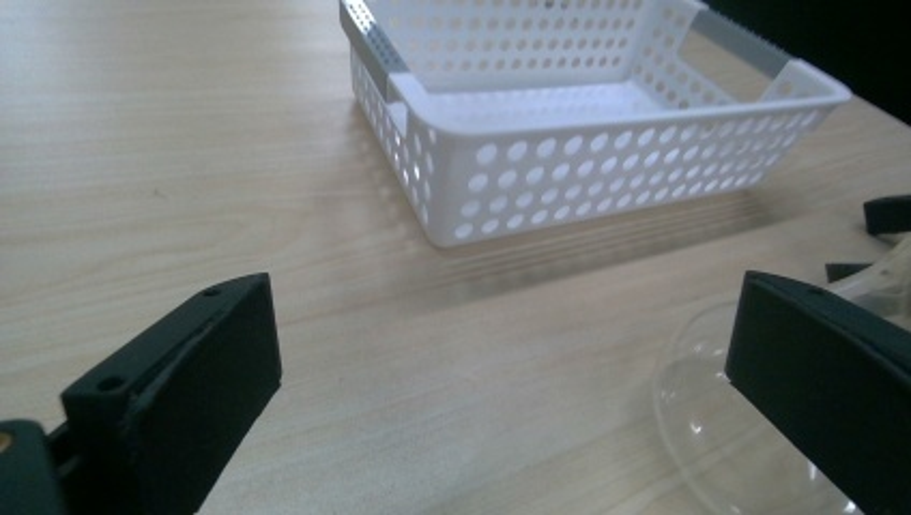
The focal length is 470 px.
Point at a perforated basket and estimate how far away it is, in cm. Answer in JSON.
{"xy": [643, 144], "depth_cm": 22.0}
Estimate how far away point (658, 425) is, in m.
0.18
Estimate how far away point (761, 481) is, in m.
0.17
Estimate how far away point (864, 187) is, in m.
0.35
